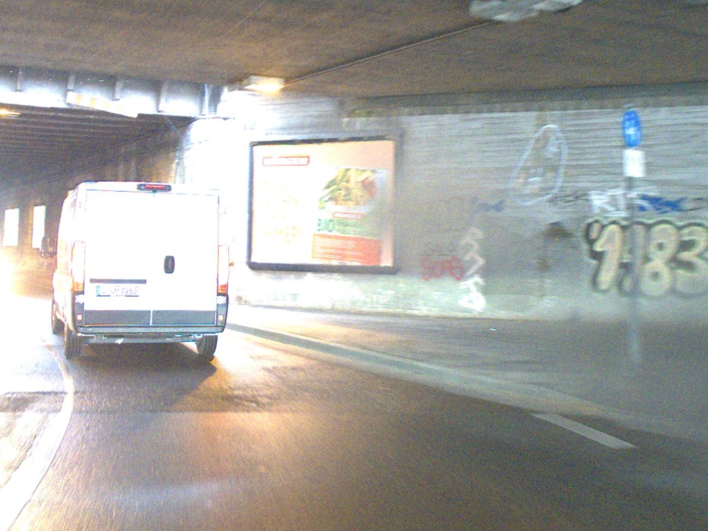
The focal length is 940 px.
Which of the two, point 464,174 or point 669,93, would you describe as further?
point 464,174

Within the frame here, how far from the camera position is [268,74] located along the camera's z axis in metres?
17.2

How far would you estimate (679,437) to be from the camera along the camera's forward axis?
7.92 metres

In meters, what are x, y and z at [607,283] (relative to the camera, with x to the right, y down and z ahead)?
(4.77, 0.33, 17.82)

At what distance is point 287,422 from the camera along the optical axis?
8486 mm

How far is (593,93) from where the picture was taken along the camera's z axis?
18.0 metres

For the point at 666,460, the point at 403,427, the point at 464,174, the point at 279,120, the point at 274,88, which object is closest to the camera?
the point at 666,460

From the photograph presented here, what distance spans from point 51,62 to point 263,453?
11229 millimetres

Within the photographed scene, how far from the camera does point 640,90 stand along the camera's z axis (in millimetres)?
17595

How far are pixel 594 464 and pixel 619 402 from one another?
260 cm

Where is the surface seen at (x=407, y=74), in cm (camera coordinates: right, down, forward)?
(95, -323, 1670)

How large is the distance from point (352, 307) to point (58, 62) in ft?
25.6

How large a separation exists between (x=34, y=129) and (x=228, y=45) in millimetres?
14665

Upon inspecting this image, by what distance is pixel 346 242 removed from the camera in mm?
20377

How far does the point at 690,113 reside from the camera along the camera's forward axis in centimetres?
1714

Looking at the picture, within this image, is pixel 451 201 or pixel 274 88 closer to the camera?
pixel 274 88

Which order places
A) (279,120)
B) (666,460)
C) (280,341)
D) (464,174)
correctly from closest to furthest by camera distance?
(666,460) → (280,341) → (464,174) → (279,120)

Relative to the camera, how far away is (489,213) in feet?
62.0

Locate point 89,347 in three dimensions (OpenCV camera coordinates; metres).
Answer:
(-3.37, 1.00, 12.00)

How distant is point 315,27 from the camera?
1321 centimetres

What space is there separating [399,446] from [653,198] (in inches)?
452

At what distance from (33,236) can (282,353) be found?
33.6 meters

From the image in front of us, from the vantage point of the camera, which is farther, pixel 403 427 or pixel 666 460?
pixel 403 427
